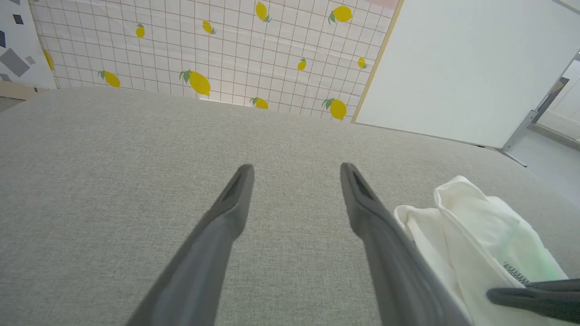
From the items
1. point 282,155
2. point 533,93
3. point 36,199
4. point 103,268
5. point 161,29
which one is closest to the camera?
point 103,268

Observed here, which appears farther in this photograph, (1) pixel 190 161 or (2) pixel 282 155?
(2) pixel 282 155

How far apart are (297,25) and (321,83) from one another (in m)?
0.240

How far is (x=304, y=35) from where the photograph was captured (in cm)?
82.8

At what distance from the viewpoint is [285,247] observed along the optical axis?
8.34 inches

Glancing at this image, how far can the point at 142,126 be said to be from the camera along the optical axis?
32.6 centimetres

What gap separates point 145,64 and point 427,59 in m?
1.235

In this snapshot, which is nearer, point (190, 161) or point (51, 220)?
point (51, 220)

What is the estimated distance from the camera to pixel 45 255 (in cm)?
16.4

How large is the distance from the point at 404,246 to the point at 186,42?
3.158 feet

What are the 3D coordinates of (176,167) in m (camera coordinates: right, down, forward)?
(-0.135, 0.015, 0.269)

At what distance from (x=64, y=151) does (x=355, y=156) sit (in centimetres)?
39.0

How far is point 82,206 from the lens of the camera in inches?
8.00

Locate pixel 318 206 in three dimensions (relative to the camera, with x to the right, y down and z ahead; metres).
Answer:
(0.036, 0.060, 0.260)

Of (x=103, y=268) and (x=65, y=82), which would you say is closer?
(x=103, y=268)

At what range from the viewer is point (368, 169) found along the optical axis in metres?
0.343

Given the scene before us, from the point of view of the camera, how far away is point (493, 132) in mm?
1323

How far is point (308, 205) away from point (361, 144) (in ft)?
0.667

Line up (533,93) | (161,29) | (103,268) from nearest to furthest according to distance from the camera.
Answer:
(103,268) → (161,29) → (533,93)

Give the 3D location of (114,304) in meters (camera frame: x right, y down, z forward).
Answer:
(-0.124, 0.107, 0.152)

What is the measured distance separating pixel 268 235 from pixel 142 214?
121mm

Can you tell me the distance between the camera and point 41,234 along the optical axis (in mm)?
175

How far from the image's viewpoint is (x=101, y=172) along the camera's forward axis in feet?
0.792
